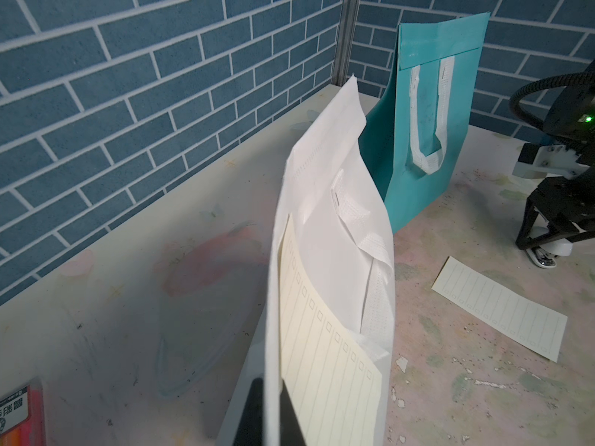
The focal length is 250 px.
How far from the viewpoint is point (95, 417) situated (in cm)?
24.4

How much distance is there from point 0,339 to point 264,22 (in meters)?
0.667

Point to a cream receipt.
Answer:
(324, 348)

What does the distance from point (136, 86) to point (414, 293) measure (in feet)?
1.631

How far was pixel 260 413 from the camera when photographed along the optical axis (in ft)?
0.230

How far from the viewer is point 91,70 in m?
0.305

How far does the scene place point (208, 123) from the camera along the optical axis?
506 millimetres

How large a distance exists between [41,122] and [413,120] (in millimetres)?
456

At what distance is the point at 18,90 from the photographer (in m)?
0.251

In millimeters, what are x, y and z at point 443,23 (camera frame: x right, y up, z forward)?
(161, 208, 318)

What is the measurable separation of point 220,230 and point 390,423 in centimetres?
33.7

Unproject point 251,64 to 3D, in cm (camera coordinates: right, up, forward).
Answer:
(-10.1, 31.1, 53.8)

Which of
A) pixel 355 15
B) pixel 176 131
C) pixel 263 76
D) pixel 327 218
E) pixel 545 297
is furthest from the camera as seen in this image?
pixel 355 15

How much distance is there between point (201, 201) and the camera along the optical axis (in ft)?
1.513

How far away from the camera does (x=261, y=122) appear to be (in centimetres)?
63.8

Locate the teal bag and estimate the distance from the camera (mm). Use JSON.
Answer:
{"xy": [424, 115], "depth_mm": 348}

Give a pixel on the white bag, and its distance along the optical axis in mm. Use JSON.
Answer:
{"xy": [328, 216], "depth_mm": 186}

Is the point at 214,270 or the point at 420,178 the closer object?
the point at 214,270

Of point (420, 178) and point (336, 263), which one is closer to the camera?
point (336, 263)

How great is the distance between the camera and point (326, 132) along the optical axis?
0.519 ft
